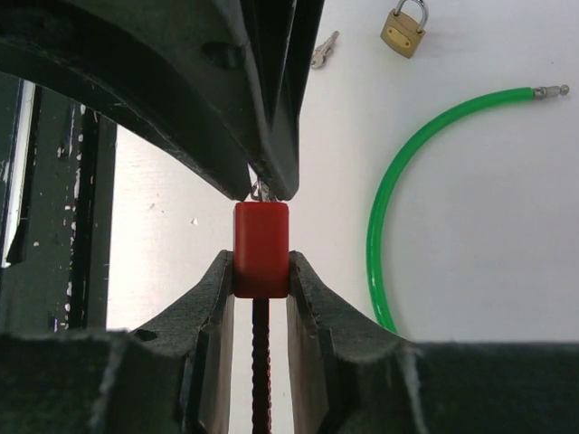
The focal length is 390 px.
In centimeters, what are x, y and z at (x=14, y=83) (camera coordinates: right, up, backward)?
(-25.4, 12.3, -34.2)

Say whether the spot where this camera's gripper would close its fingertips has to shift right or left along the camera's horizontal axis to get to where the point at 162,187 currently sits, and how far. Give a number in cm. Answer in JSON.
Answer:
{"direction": "left", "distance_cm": 10.0}

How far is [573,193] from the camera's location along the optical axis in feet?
1.144

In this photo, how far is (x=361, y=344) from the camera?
0.070 m

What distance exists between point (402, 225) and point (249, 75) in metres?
0.274

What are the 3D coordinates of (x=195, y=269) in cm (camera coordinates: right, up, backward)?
(-7.7, -4.3, -31.6)

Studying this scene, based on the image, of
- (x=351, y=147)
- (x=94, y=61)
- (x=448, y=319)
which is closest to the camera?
(x=94, y=61)

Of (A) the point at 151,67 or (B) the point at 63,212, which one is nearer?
(A) the point at 151,67

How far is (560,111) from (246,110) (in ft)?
1.257

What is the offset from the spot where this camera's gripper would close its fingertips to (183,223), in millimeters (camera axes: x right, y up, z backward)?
(-80, 11, -175)

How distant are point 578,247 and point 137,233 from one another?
36.9cm

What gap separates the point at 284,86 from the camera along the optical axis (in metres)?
0.128

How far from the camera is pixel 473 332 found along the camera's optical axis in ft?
1.033

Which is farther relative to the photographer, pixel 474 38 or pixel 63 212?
pixel 474 38

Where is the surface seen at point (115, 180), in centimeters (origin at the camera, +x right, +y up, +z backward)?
(-15.2, 3.2, -33.1)

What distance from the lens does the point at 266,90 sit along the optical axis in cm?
11.1

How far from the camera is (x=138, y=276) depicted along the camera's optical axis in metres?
0.312

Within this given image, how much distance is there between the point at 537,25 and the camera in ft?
1.283

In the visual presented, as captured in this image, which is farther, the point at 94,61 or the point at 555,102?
the point at 555,102

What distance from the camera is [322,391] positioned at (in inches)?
2.75

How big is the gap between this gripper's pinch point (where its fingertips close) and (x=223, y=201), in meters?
0.190

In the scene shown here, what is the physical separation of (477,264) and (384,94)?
0.170 m

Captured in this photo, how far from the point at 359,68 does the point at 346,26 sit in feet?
0.156

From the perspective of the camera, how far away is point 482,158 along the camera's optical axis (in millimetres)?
353

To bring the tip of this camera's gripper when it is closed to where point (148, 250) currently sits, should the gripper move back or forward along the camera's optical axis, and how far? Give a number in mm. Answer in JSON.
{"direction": "forward", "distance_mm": 168}

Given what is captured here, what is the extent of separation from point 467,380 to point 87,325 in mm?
332

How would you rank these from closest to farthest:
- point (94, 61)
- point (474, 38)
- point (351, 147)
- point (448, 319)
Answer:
point (94, 61)
point (448, 319)
point (351, 147)
point (474, 38)
